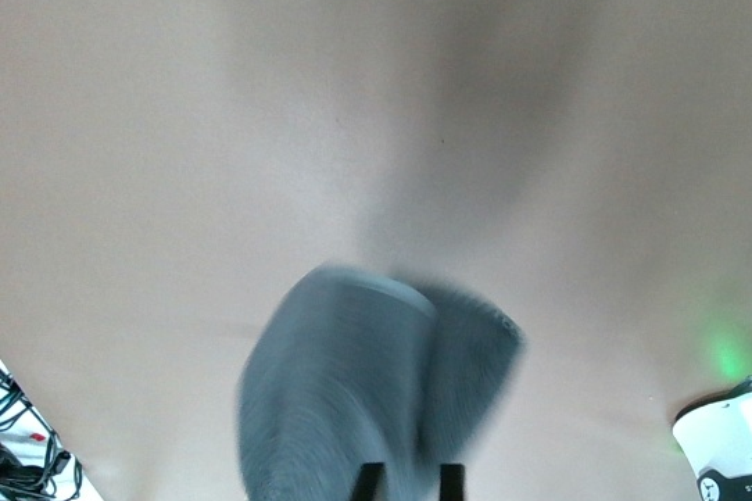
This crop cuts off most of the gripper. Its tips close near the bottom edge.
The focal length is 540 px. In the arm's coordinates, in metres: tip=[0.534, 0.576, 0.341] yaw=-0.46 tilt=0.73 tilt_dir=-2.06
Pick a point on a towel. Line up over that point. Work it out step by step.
Towel: at (371, 368)
Spot straight below the gripper: (440, 33)
Error right in the picture ≈ -0.023 m
Error up in the picture ≈ -0.030 m
Picture right, in the arm's axes = (cos(yaw), sin(yaw)) = (cos(-0.46), sin(-0.46)) = (0.896, -0.444)
Picture up, in the arm's axes = (-sin(yaw), cos(yaw)) = (0.444, 0.896)
Move = error right * picture right + error up * picture up = -0.023 * (0.896, -0.444) + (-0.030) * (0.444, 0.896) = (-0.034, -0.017) m
Target = tip + move = (0.534, 0.576) + (-0.034, -0.017) = (0.500, 0.559) m
Distance to move = sqrt((-0.034)^2 + (-0.017)^2) = 0.038 m
Lined up before moving (within 0.02 m)? 0.038 >= 0.02, so no
